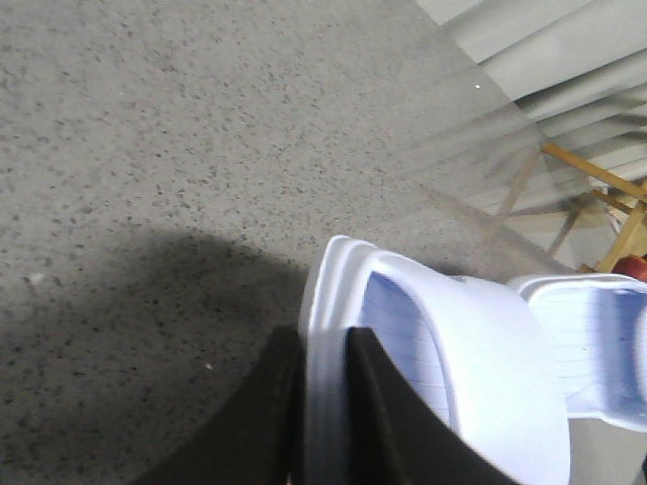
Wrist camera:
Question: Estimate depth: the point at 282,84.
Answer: about 31.3 centimeters

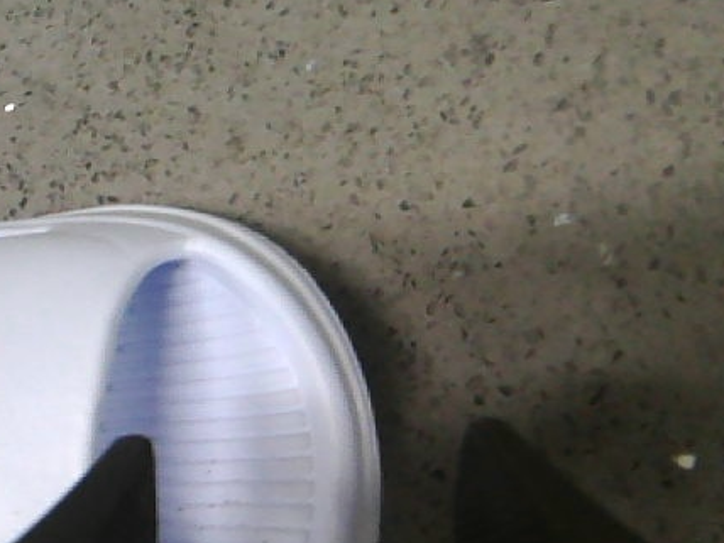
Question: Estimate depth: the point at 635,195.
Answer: about 17.3 centimeters

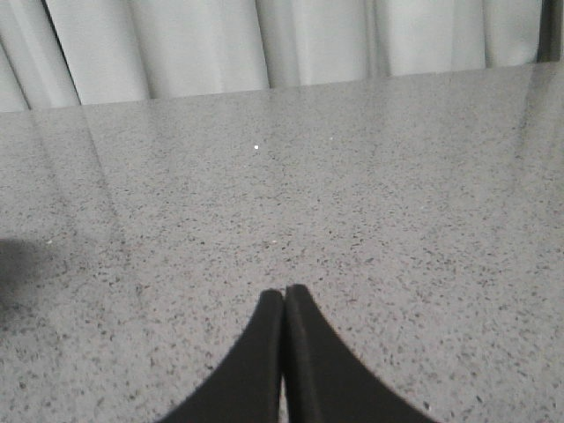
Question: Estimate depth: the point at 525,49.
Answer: about 57.4 centimeters

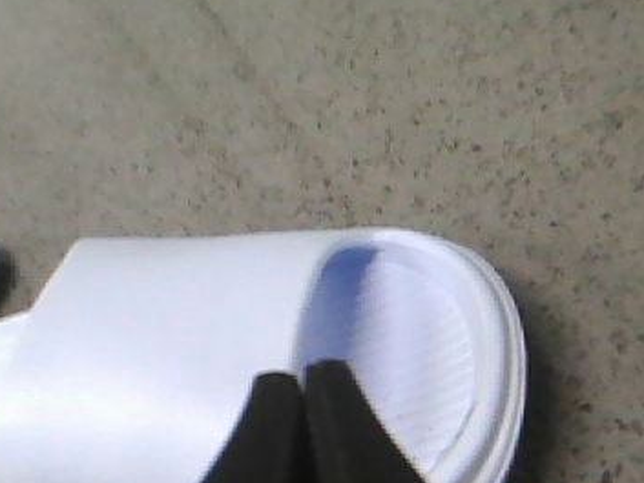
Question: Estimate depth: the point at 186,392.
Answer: about 21.1 centimeters

